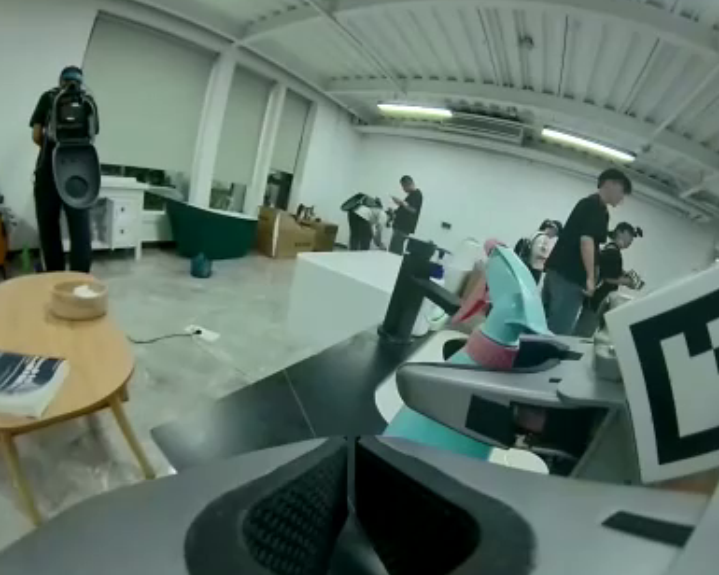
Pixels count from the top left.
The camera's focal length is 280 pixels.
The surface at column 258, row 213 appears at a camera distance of 3.76 m.
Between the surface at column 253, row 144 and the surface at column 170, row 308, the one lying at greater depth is the surface at column 253, row 144.
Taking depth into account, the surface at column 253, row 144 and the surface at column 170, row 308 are 2.97 m apart.
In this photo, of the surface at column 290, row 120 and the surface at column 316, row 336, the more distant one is the surface at column 290, row 120.
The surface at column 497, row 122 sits 3.54 m from the camera.
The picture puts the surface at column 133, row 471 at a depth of 0.68 m.
